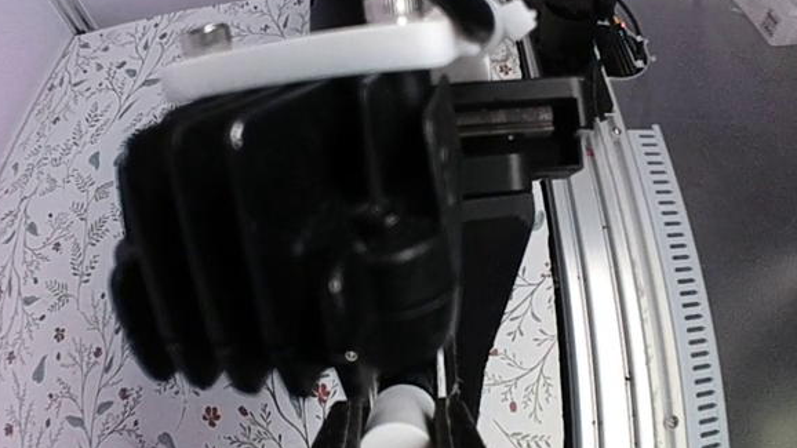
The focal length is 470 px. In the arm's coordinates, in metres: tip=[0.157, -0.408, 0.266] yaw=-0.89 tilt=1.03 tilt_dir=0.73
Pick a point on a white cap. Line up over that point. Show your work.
White cap: pixel (395, 447)
Spot straight below the gripper: (397, 420)
Offset right in the image: about 0.001 m
Offset up in the image: about -0.006 m
Image right, in the arm's axes = (cos(yaw), sin(yaw)) = (cos(-0.89), sin(-0.89)) = (0.629, -0.777)
Image up, in the arm's axes = (-sin(yaw), cos(yaw)) = (0.777, 0.629)
Move = offset right * image right + offset up * image up = 0.001 * (0.629, -0.777) + (-0.006) * (0.777, 0.629) = (-0.004, -0.005) m
New position = tip + move = (0.157, -0.408) + (-0.004, -0.005) = (0.153, -0.413) m
Length of the move = sqrt((-0.004)^2 + (-0.005)^2) = 0.006 m
Lined up to begin with (within 0.02 m)? 0.006 < 0.02, so yes
